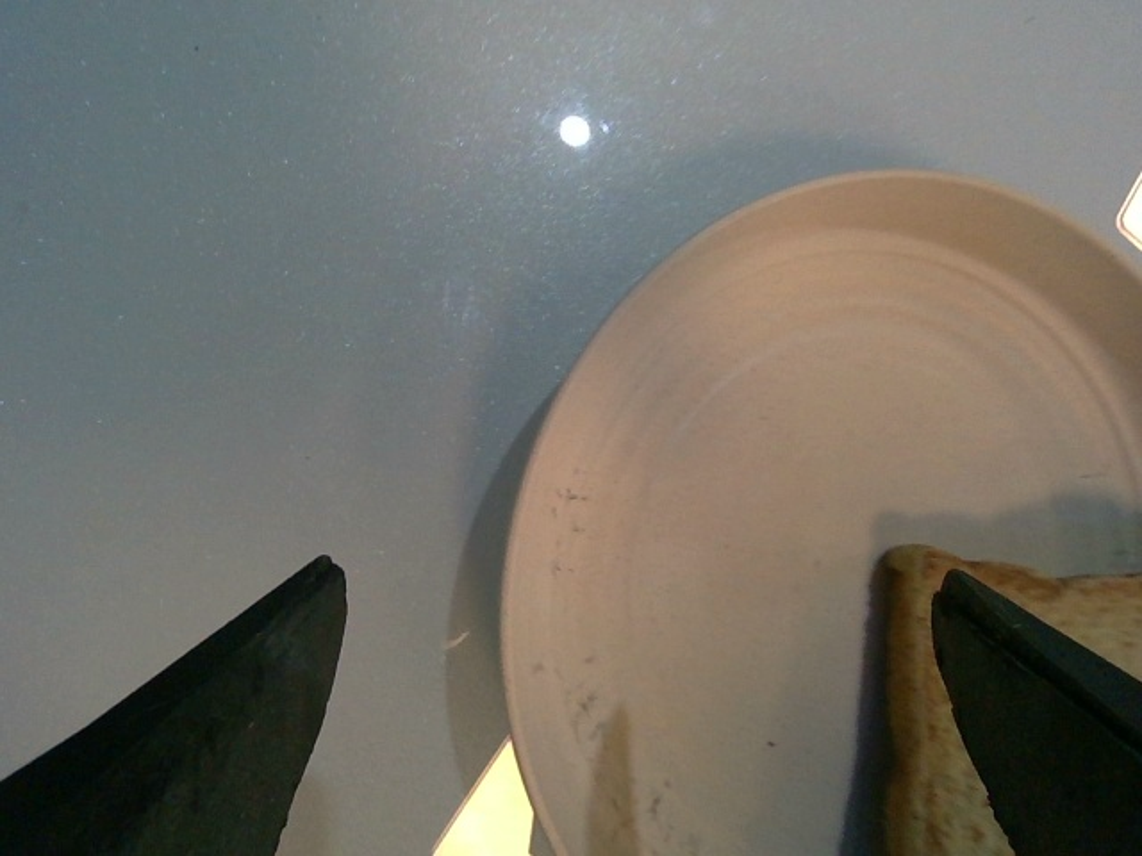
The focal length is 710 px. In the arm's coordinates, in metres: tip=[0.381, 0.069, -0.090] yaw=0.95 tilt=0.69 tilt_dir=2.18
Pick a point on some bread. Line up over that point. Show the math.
Bread: pixel (941, 815)
Going straight down, the gripper lands at: (528, 561)
Gap right in the picture ≈ 0.101 m
Gap up in the picture ≈ -0.061 m
Picture right, in the arm's axes = (cos(yaw), sin(yaw)) = (cos(0.95), sin(0.95)) = (0.582, 0.813)
Picture up, in the arm's axes = (-sin(yaw), cos(yaw)) = (-0.813, 0.582)
Move = gap right × picture right + gap up × picture up = 0.101 × (0.582, 0.813) + (-0.061) × (-0.813, 0.582) = (0.108, 0.047) m
New position = tip + move = (0.381, 0.069) + (0.108, 0.047) = (0.489, 0.116) m
Distance to move = √(0.108² + 0.047²) = 0.118 m
Lined up to begin with (within 0.02 m)? 0.118 ≥ 0.02, so no
